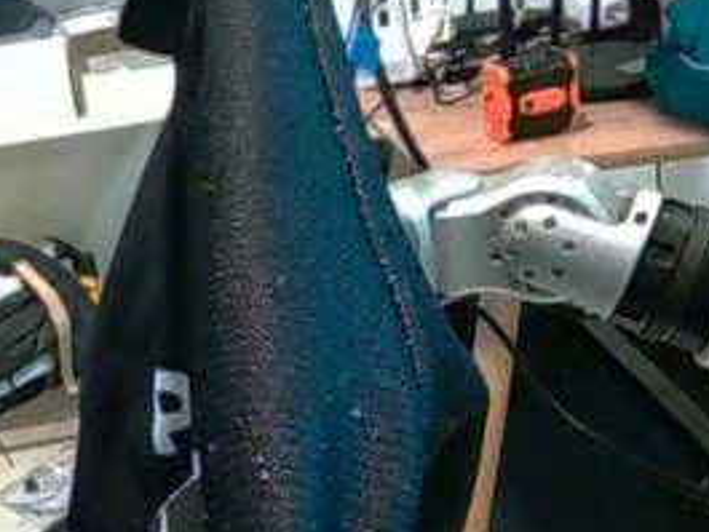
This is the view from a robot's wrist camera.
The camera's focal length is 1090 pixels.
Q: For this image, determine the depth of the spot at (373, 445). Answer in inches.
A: Close to 3 inches.
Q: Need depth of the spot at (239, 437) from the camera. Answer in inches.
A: Close to 3 inches.
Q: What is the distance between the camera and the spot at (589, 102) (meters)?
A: Maybe 1.23 meters.
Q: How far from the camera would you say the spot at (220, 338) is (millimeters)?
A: 91 millimeters, roughly.
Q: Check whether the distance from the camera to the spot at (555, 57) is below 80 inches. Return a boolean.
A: True
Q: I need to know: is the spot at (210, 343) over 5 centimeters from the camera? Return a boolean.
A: True
